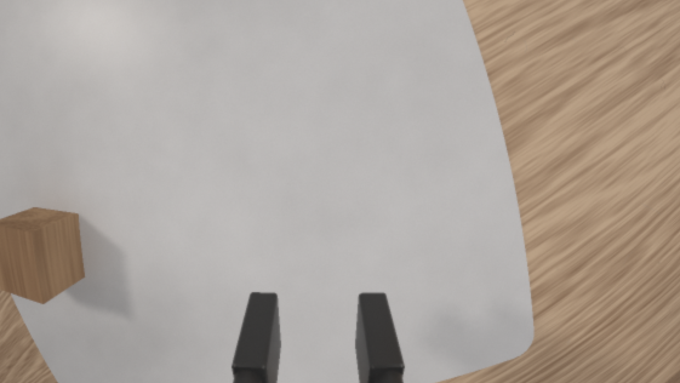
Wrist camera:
nearest to the jaws — the spot at pixel (75,376) or the block? The block.
How far is the spot at pixel (495,24) from the end effector fingertips? 0.144 meters.
